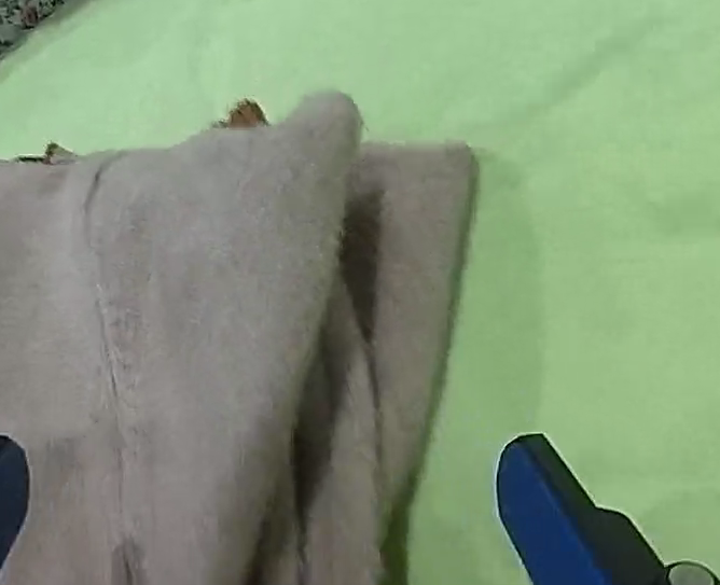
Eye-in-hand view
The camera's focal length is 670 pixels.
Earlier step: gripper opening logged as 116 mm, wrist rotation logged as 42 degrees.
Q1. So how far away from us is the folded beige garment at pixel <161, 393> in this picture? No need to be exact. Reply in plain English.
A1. Along the camera's viewing axis, the folded beige garment at pixel <161, 393> is 17 centimetres out.

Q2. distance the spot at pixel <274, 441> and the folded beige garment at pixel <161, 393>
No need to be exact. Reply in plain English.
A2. The segment joining the spot at pixel <274, 441> and the folded beige garment at pixel <161, 393> has a length of 4 centimetres.

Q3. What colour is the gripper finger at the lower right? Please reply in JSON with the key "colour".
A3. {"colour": "blue and black"}

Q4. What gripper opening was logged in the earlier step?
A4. It was 116 mm.

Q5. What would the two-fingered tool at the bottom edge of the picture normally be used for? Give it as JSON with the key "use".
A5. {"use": "gripping and picking up objects"}

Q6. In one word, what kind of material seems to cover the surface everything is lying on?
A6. Fabric

